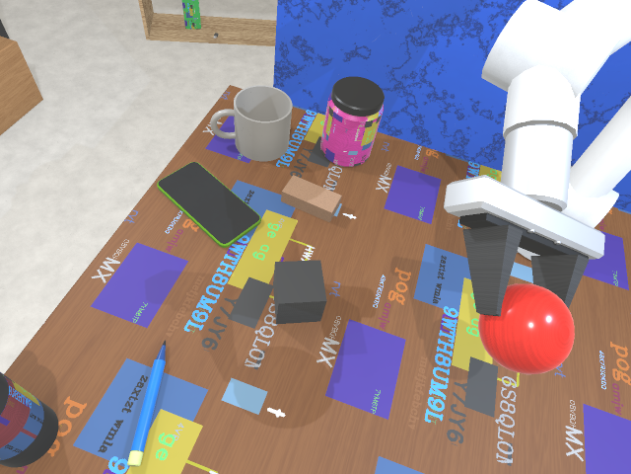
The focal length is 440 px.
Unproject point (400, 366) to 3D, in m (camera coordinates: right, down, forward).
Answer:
(0.103, 0.157, 0.530)

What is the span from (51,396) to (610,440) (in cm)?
62.8

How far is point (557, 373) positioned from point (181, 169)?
1.915 ft

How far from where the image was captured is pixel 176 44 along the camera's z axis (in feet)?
6.729

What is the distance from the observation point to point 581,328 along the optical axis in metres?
0.592

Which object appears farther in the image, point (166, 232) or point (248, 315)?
point (166, 232)

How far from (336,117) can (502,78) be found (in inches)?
11.71

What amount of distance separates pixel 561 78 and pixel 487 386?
35.7cm

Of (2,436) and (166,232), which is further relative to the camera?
(166,232)

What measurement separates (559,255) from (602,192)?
261 millimetres

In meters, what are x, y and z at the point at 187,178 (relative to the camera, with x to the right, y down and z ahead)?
(-0.189, -0.087, 0.649)

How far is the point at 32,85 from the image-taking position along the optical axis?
165.5cm

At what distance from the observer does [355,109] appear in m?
0.620

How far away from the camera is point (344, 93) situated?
24.99 inches

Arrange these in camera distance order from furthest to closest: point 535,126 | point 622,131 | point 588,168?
point 588,168 > point 622,131 > point 535,126

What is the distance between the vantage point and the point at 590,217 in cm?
56.0

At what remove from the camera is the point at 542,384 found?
1.767ft

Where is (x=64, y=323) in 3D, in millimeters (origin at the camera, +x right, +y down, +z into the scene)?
(-293, 101, 510)

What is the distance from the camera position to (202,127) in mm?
727

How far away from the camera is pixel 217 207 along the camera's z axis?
0.624m

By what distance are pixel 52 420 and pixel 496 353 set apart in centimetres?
42.2

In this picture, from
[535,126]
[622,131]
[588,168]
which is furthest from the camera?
[588,168]
